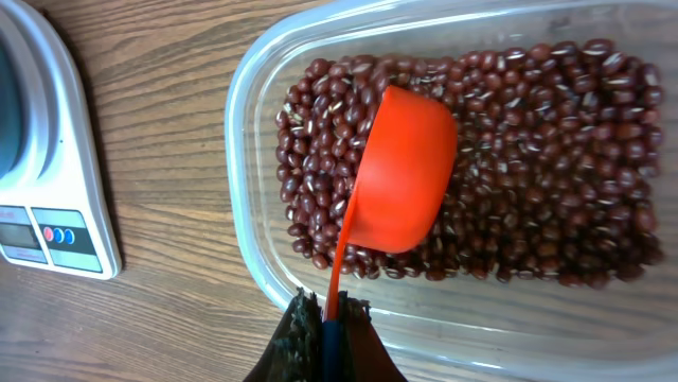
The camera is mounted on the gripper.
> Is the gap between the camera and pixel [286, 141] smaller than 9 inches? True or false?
true
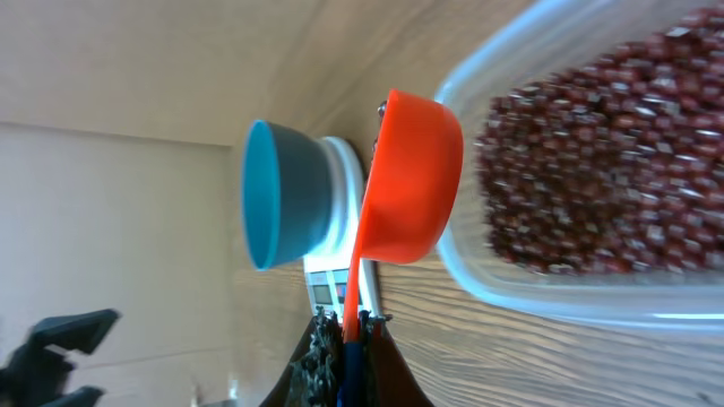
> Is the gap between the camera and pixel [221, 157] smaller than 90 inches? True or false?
true
